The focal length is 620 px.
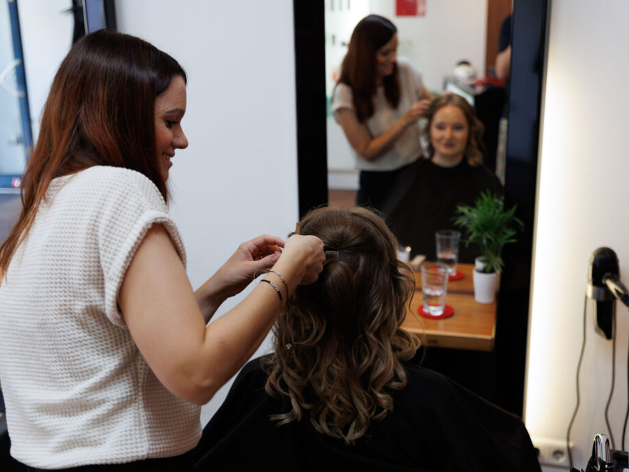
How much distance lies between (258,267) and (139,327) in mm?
363

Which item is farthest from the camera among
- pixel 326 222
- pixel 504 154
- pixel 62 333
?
pixel 504 154

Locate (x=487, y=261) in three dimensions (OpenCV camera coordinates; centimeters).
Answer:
(54, 8, 192)

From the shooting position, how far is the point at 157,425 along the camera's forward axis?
1.03 metres

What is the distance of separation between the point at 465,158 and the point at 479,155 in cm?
6

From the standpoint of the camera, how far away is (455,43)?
1.97m

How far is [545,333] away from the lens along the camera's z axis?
1.99m

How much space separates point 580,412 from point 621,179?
2.57 ft

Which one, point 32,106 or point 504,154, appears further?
point 32,106

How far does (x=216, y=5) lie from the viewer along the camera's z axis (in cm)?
199

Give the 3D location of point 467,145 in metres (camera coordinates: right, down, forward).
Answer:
(0.52, -0.31, 2.11)

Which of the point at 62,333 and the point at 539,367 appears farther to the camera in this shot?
the point at 539,367

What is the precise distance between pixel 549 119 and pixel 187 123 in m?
1.16

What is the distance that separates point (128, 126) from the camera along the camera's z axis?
0.99 m

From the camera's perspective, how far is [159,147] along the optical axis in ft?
3.46

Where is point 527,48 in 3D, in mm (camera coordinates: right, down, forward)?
(590, -521, 1712)

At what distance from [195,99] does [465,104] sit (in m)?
0.90

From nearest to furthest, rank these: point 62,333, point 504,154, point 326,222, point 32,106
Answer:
point 62,333, point 326,222, point 504,154, point 32,106

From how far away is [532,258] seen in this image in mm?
1857

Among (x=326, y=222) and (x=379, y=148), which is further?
(x=379, y=148)

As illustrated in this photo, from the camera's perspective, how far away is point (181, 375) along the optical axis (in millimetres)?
870

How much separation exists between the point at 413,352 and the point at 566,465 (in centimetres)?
108

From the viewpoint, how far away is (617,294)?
168cm
